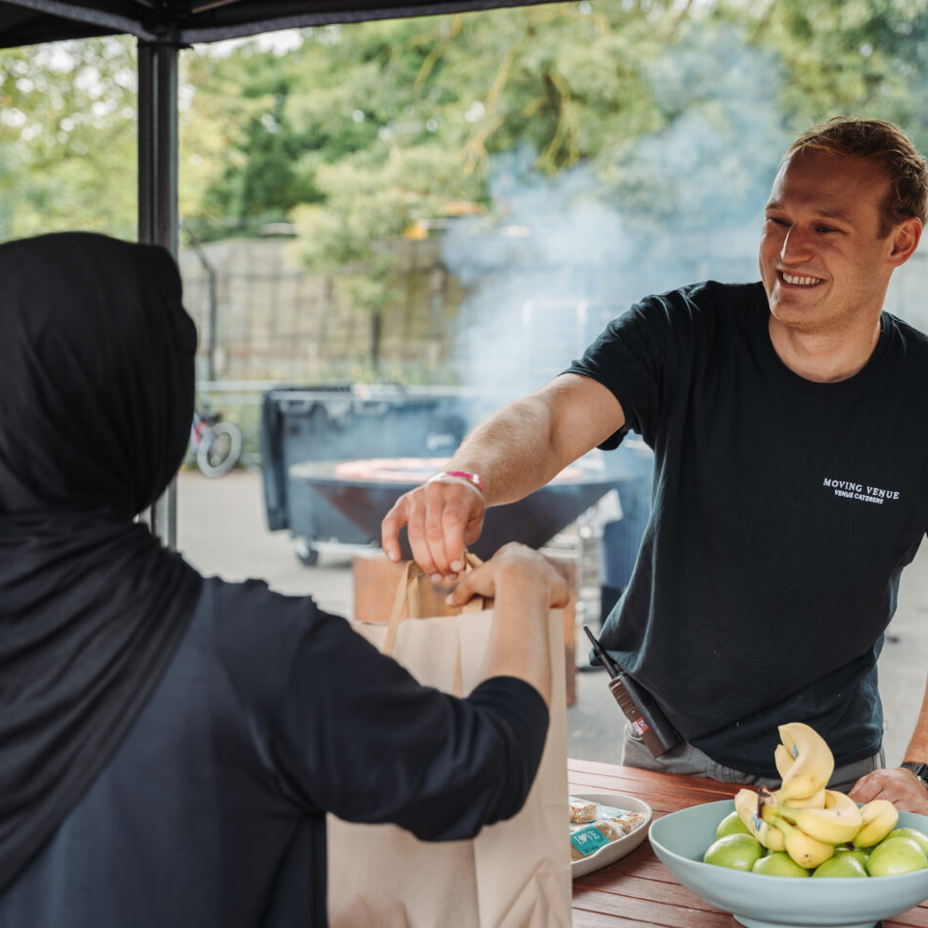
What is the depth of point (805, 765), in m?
1.220
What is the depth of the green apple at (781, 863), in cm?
120.2
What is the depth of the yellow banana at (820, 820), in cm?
120.1
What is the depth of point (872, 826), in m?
1.243
